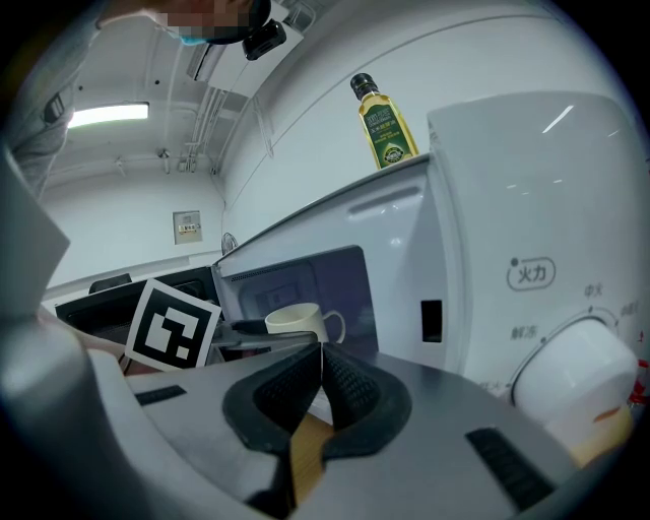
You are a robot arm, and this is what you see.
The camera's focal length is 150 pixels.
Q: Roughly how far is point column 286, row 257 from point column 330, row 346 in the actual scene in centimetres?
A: 7.3
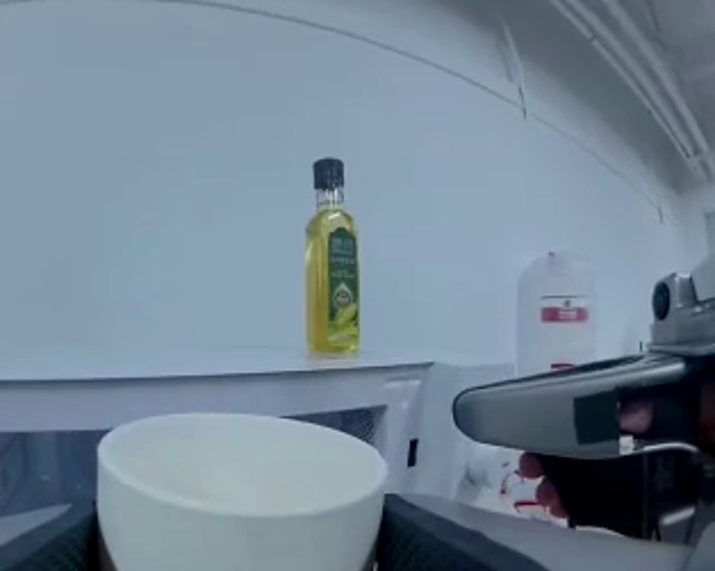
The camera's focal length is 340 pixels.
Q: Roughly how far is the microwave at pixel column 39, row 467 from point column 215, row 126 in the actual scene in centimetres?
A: 96.1
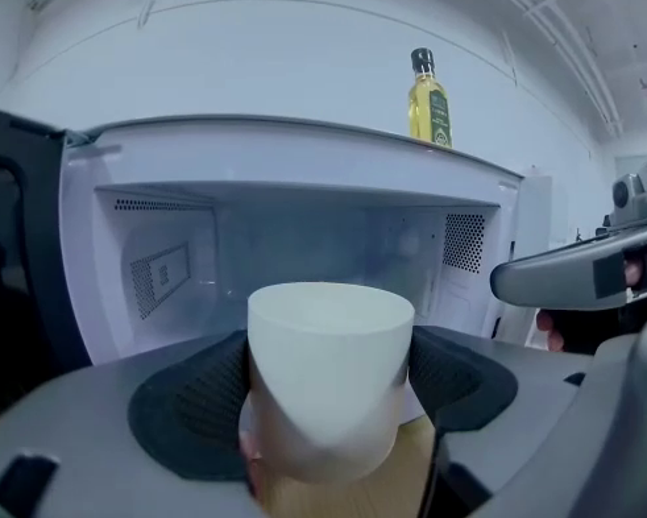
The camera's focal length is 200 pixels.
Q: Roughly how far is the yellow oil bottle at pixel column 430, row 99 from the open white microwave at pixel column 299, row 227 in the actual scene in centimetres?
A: 28.4
